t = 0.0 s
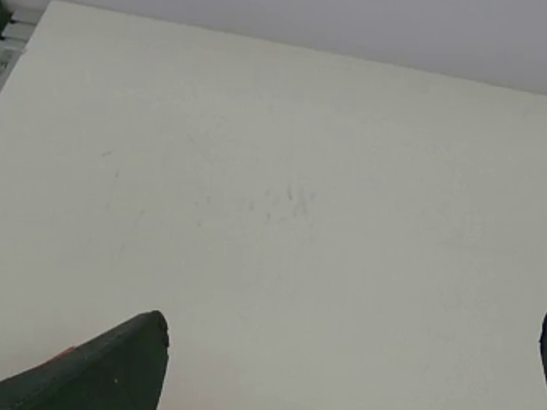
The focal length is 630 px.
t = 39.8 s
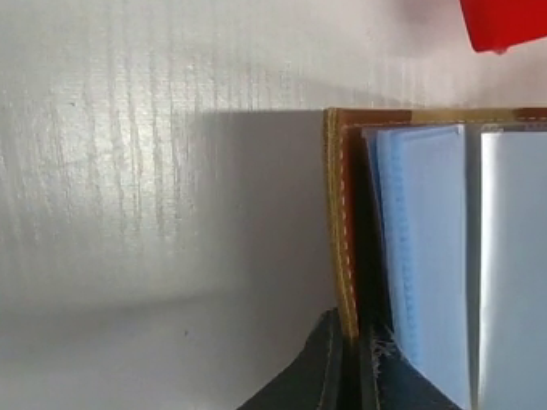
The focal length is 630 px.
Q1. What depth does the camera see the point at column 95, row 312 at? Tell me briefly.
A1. 0.151 meters or so.

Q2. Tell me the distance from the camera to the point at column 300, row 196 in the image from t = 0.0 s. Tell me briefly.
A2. Roughly 0.567 meters.

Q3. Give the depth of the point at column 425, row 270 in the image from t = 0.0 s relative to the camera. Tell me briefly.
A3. It's roughly 0.526 meters from the lens.

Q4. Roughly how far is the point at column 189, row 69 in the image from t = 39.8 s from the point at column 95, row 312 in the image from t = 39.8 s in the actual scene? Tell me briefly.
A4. Best guess: 0.060 meters.

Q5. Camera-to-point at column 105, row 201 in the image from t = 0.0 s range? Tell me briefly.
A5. 0.540 meters.

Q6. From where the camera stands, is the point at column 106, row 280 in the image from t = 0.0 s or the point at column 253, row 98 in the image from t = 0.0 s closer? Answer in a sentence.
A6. I'd say the point at column 106, row 280 in the image from t = 0.0 s.

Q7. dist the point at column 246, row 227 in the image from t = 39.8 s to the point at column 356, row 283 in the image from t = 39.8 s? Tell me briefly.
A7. roughly 0.038 meters

